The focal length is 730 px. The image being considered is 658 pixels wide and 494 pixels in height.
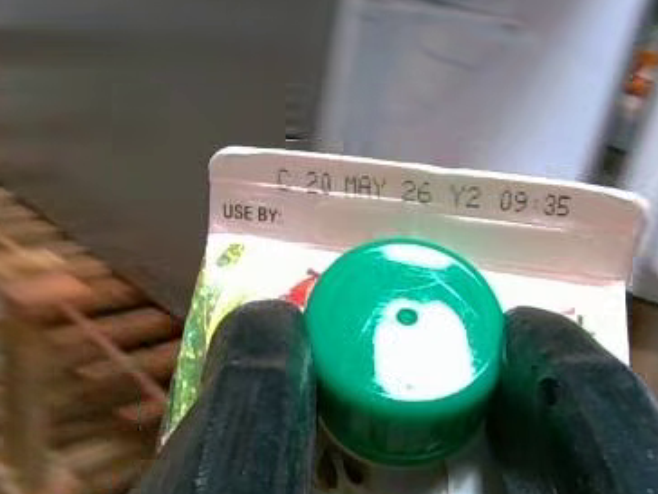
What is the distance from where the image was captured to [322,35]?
0.38m

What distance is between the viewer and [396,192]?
4.59 inches

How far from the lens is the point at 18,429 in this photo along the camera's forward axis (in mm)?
558

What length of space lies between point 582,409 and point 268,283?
0.06 meters

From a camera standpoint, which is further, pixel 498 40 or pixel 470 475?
pixel 498 40

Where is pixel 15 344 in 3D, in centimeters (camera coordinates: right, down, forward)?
(-22.2, 6.9, 51.9)

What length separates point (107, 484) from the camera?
59.6cm

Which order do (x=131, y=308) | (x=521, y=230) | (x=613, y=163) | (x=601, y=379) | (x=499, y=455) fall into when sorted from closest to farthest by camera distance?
(x=601, y=379), (x=499, y=455), (x=521, y=230), (x=131, y=308), (x=613, y=163)

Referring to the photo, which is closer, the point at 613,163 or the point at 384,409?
the point at 384,409

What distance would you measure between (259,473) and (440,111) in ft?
2.39

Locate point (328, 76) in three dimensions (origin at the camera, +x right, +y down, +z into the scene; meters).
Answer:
(0.000, -0.091, 0.396)

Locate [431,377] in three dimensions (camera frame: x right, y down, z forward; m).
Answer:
(0.012, 0.016, 0.088)

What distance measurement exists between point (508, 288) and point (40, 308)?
17.66 inches

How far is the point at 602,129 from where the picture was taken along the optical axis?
0.65 meters

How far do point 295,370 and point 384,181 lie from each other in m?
0.05

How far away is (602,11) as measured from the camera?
2.082 feet

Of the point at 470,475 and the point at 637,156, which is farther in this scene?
the point at 637,156

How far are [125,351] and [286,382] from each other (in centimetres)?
42.3

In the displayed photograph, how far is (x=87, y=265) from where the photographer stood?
0.56 metres

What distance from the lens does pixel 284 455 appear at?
64 mm

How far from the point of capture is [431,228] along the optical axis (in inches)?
4.60

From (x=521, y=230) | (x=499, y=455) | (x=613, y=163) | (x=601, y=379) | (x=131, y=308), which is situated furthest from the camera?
(x=613, y=163)
